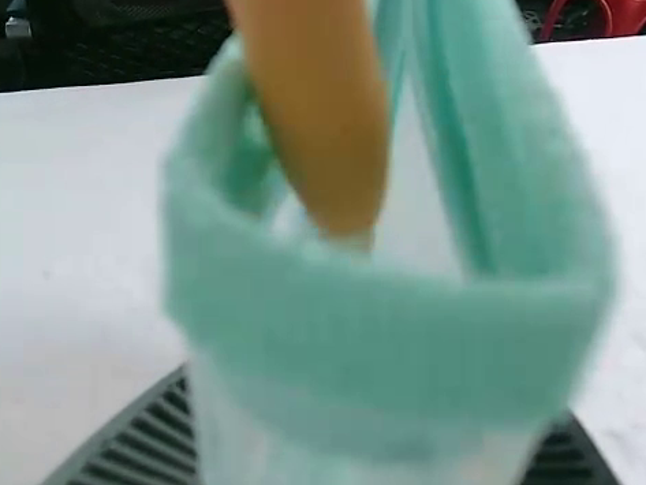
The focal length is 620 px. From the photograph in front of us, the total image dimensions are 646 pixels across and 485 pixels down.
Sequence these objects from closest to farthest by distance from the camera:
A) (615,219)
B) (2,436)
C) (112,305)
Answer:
(2,436) < (112,305) < (615,219)

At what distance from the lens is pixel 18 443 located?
258 millimetres

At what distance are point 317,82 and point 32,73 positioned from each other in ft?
2.640

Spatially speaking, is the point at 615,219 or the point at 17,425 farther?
the point at 615,219

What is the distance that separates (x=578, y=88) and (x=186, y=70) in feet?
1.573

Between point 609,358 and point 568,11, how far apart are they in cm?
216.6

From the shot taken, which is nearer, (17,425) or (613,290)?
(17,425)

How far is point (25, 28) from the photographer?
724 millimetres

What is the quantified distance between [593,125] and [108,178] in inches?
13.82

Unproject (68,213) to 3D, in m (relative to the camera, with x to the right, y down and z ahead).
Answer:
(-0.150, -0.017, 0.360)

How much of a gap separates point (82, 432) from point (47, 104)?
0.271 metres

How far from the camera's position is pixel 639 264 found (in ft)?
1.177

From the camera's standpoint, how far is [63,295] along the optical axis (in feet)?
1.035

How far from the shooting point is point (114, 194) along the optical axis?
37.5 cm

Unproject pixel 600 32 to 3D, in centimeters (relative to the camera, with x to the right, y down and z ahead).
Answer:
(92.4, -70.2, 205.8)

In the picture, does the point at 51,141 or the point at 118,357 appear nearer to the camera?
the point at 118,357

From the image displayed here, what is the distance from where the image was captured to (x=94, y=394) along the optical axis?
0.276 meters

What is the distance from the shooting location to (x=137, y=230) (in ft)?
1.160

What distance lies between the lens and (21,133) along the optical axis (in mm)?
413

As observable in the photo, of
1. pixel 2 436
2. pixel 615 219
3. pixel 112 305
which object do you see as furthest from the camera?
pixel 615 219

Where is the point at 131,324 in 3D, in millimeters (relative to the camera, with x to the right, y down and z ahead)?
(-95, 40, 305)

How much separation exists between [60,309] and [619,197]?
1.120ft

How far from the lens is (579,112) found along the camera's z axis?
1.568ft
